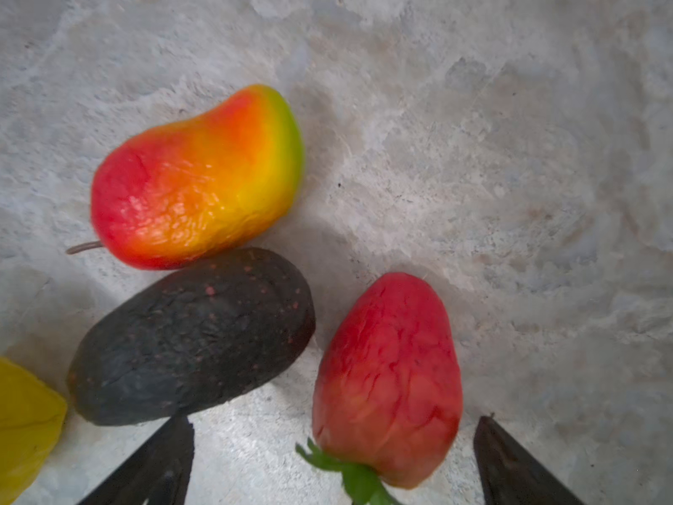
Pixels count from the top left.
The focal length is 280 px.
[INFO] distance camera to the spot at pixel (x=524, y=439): 13.0 cm
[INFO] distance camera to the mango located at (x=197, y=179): 10.6 cm
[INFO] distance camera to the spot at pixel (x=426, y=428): 9.4 cm
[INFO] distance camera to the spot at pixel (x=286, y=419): 13.2 cm
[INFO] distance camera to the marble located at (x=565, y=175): 13.4 cm
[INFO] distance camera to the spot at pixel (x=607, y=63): 13.5 cm
